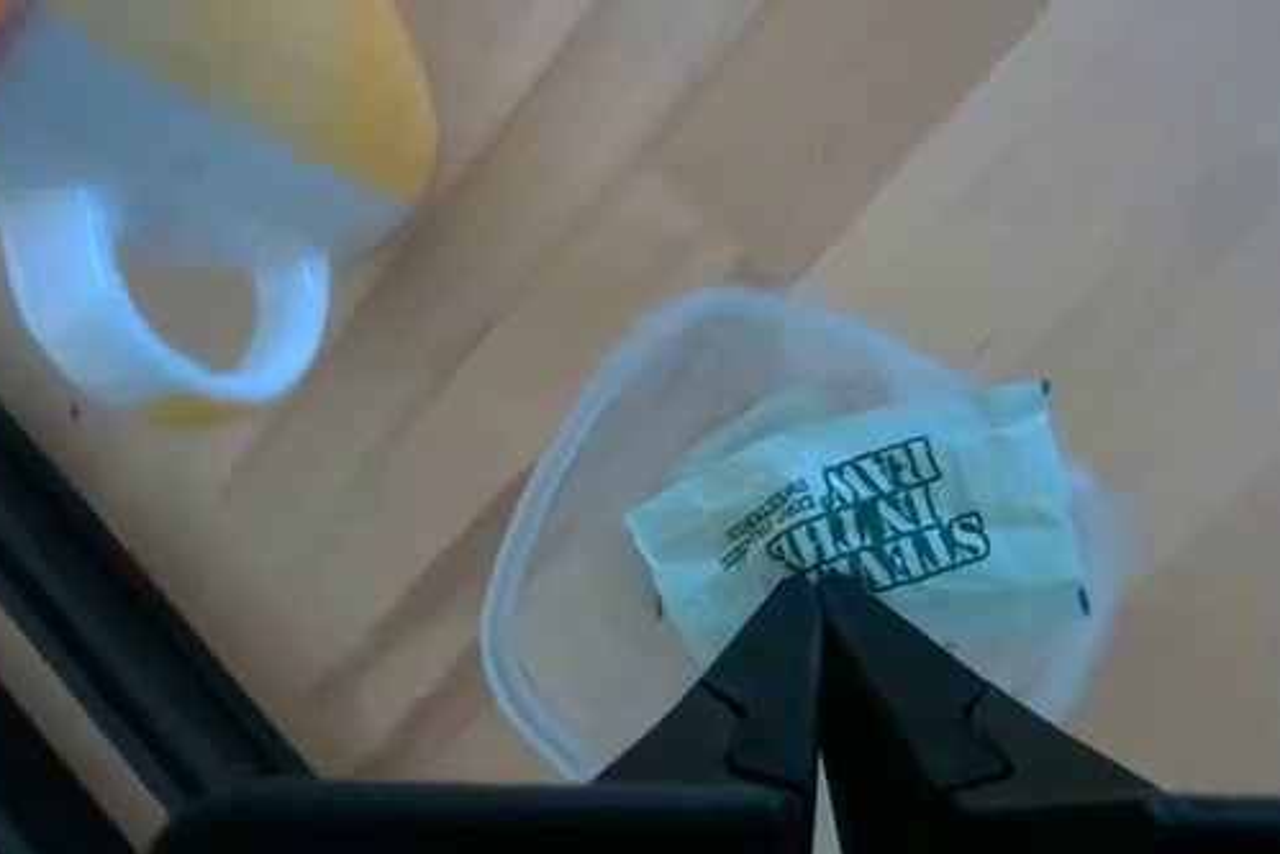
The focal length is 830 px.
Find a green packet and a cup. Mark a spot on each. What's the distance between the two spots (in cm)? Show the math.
Green packet: at (904, 496), depth ~ 10.7 cm
Cup: at (185, 132), depth ~ 12.4 cm
Offset in the image plane ~ 11.7 cm
Depth offset = 12.4 - 10.7 = 1.7 cm
Straight-line distance = sqrt(offset in the image plane**2 + depth offset**2) = sqrt(11.7**2 + 1.7**2) = 11.8 cm
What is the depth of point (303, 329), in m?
0.16
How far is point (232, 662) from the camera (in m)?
0.21
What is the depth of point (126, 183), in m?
0.12
